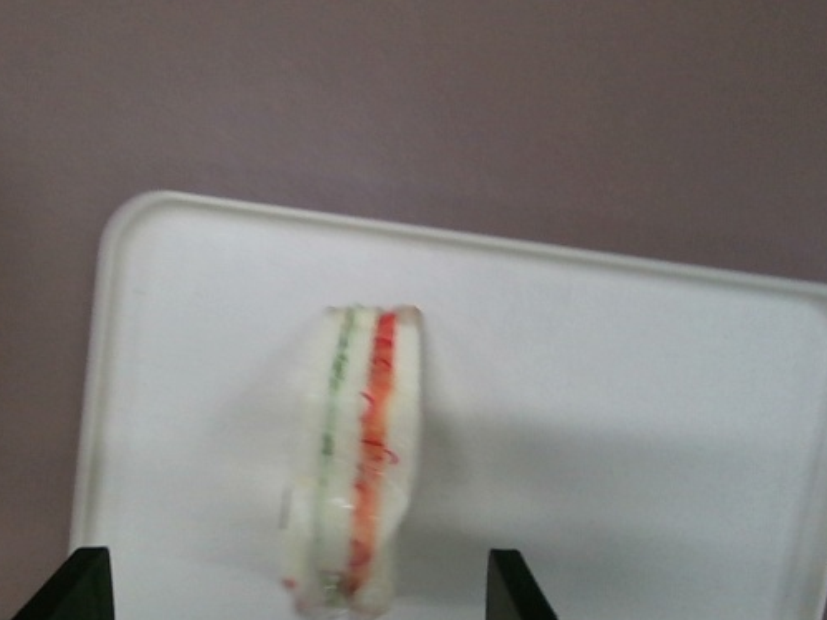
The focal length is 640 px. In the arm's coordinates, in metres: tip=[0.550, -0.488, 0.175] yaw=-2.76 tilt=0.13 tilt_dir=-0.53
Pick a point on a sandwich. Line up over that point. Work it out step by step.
Sandwich: at (357, 461)
Spot straight below the gripper: (340, 465)
Offset right in the picture: about 0.007 m
Offset up in the picture: about 0.001 m
Picture right, in the arm's axes = (cos(yaw), sin(yaw)) = (cos(-2.76), sin(-2.76)) = (-0.928, -0.372)
Picture up, in the arm's axes = (-sin(yaw), cos(yaw)) = (0.372, -0.928)
Move = offset right * picture right + offset up * picture up = 0.007 * (-0.928, -0.372) + 0.001 * (0.372, -0.928) = (-0.006, -0.004) m
New position = tip + move = (0.550, -0.488) + (-0.006, -0.004) = (0.544, -0.492) m
Length of the move = sqrt((-0.006)^2 + (-0.004)^2) = 0.007 m
Lined up before the move (within 0.02 m)? 0.007 < 0.02, so yes
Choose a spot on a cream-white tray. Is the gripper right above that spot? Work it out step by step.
Cream-white tray: at (614, 411)
Spot straight below the gripper: (340, 465)
Offset right in the picture: about 0.131 m
Offset up in the picture: about 0.011 m
Picture right, in the arm's axes = (cos(yaw), sin(yaw)) = (cos(-2.76), sin(-2.76)) = (-0.928, -0.372)
Picture up, in the arm's axes = (-sin(yaw), cos(yaw)) = (0.372, -0.928)
Move = offset right * picture right + offset up * picture up = 0.131 * (-0.928, -0.372) + 0.011 * (0.372, -0.928) = (-0.117, -0.059) m
New position = tip + move = (0.550, -0.488) + (-0.117, -0.059) = (0.433, -0.547) m
Length of the move = sqrt((-0.117)^2 + (-0.059)^2) = 0.131 m
Lined up (within 0.02 m)? 0.131 >= 0.02, so no
